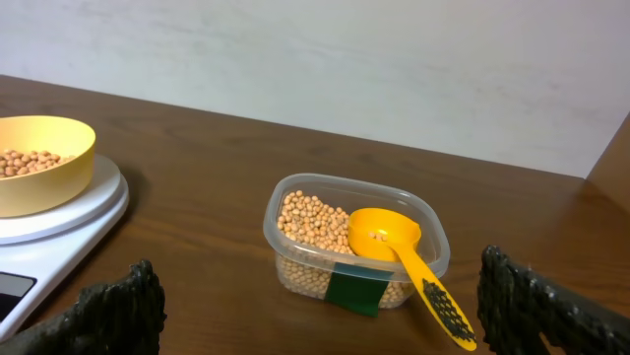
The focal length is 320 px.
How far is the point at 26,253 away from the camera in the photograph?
0.835 ft

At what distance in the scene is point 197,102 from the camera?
0.602m

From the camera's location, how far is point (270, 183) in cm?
43.6

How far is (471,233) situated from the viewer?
416mm

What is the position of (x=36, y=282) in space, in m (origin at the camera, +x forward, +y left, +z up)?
(0.237, 0.206, -0.080)

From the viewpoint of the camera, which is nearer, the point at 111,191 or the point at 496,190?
the point at 111,191

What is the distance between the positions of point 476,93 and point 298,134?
32.6 centimetres

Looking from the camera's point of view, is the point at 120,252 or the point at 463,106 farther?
the point at 463,106

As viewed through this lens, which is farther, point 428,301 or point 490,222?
point 490,222

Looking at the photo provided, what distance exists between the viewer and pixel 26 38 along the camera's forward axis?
56.1 centimetres

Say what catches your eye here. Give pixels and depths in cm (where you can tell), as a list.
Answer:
- dark green label (355, 290): 26.6 cm
- yellow scoop (387, 235)
- plastic tub (285, 209): 29.9 cm

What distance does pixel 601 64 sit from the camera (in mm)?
528

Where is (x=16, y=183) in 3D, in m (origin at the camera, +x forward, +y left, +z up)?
(0.238, 0.222, -0.006)

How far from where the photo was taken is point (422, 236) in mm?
307

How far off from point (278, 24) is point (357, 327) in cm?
46.9

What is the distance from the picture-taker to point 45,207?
26.7 centimetres

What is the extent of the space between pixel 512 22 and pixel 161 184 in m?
0.580

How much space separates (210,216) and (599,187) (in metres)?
0.705
